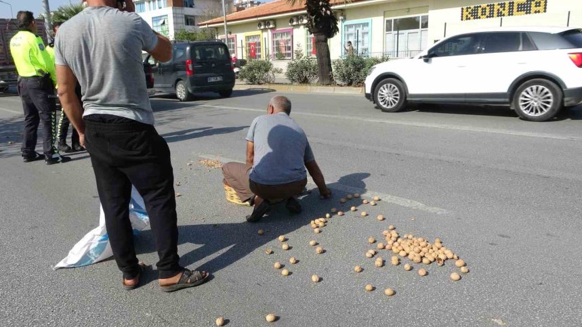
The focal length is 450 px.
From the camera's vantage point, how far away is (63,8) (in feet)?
107

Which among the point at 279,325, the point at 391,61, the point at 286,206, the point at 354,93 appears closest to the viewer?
the point at 279,325

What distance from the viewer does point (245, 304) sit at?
2765 mm

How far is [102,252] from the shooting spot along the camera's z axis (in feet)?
10.9

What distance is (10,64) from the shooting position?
64.0ft

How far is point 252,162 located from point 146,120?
1.72 meters

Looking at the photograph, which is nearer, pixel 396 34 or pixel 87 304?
pixel 87 304

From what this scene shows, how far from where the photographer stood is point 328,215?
13.4ft

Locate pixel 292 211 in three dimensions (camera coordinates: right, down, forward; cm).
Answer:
(1, 44, 414)

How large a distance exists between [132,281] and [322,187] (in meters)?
2.11

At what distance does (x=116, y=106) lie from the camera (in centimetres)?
266

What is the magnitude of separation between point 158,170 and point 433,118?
744 cm

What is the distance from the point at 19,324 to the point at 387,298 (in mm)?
2162

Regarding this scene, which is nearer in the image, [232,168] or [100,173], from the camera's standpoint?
[100,173]

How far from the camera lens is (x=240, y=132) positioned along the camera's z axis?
27.7ft

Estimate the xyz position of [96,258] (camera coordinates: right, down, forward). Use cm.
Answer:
(-142, 69, 332)

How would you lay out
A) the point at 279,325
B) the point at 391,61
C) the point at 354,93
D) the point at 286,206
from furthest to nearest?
the point at 354,93
the point at 391,61
the point at 286,206
the point at 279,325

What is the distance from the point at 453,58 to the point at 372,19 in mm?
14394

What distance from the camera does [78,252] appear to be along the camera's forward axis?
325 cm

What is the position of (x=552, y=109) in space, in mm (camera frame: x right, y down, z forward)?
(4742, -982, 8156)

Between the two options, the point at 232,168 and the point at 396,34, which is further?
the point at 396,34

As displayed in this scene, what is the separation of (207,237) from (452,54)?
7.35 meters

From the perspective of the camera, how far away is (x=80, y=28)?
2531mm
